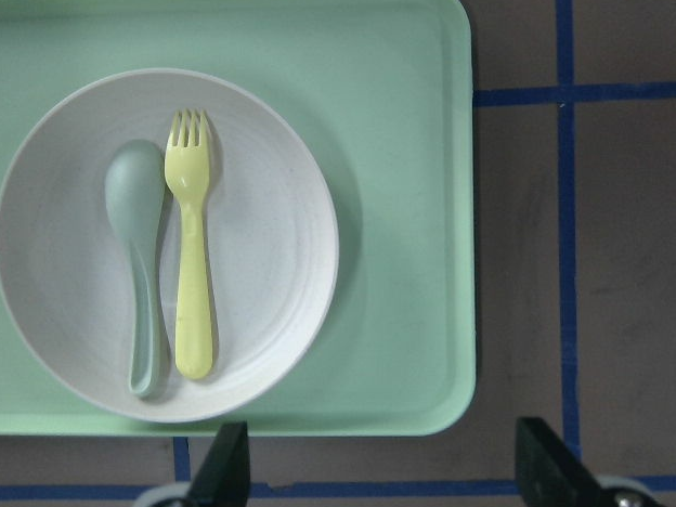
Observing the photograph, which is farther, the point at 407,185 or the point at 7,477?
the point at 7,477

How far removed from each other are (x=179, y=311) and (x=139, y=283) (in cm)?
3.0

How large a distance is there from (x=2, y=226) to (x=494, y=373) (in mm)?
301

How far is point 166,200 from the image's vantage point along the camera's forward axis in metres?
0.307

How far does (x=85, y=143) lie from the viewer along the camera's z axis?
0.298m

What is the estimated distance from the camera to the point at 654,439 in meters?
0.304

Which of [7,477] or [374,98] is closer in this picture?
[374,98]

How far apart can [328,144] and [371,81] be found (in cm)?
4.5

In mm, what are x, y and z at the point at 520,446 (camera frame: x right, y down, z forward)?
(48, 51, 132)

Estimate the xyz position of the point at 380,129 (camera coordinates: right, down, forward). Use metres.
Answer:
(0.026, -0.074, 0.301)

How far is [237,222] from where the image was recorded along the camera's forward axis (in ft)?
1.007

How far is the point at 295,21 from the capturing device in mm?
301

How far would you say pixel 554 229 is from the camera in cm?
30.1

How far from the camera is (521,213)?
302mm

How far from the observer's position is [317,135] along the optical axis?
304mm

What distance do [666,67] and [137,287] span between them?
0.341 metres

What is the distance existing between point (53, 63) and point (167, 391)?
21.3cm

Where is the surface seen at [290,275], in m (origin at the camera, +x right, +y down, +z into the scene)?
(-0.028, 0.013, 0.302)

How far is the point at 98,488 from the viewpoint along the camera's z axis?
32.1 centimetres

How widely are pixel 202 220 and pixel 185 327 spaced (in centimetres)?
6.5
